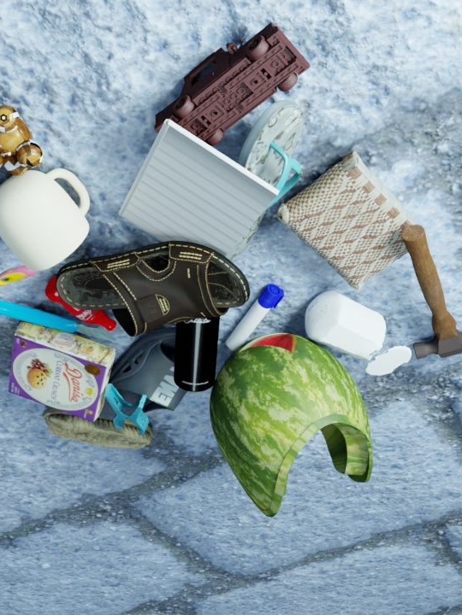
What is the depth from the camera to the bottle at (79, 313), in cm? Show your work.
Edge pixels: (47, 283), (112, 330)
True size across the line of sight: about 11.5 cm
Size in the image = sqrt((112 - 47)^2 + (330 - 283)^2) = 80 px
Focal length: about 790 px
Distance = focal length * true size / size in the image = 790 * 11.5 / 80 = 113.6 cm
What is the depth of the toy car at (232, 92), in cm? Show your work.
Edge pixels: (157, 131), (285, 35)
True size across the line of sight: about 17.2 cm
Size in the image = sqrt((285 - 157)^2 + (131 - 35)^2) = 160 px
Distance = focal length * true size / size in the image = 790 * 17.2 / 160 = 84.9 cm
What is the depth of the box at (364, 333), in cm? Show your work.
Edge pixels: (309, 303), (406, 362)
True size across the line of sight: about 16.7 cm
Size in the image = sqrt((406 - 309)^2 + (362 - 303)^2) = 114 px
Distance = focal length * true size / size in the image = 790 * 16.7 / 114 = 115.7 cm
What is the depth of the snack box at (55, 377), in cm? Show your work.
Edge pixels: (11, 352), (107, 383)
True size across the line of sight: about 15.3 cm
Size in the image = sqrt((107 - 11)^2 + (383 - 352)^2) = 101 px
Distance = focal length * true size / size in the image = 790 * 15.3 / 101 = 119.7 cm
